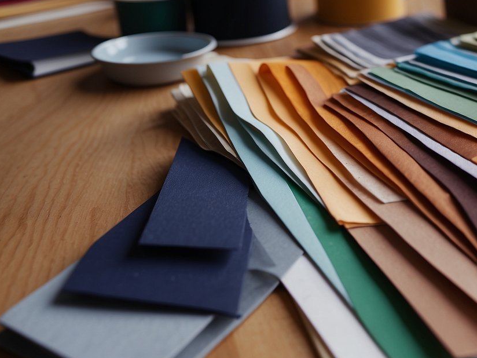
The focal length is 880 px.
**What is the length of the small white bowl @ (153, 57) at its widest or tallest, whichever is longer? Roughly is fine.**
11 centimetres

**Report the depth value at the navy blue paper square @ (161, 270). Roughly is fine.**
48 centimetres

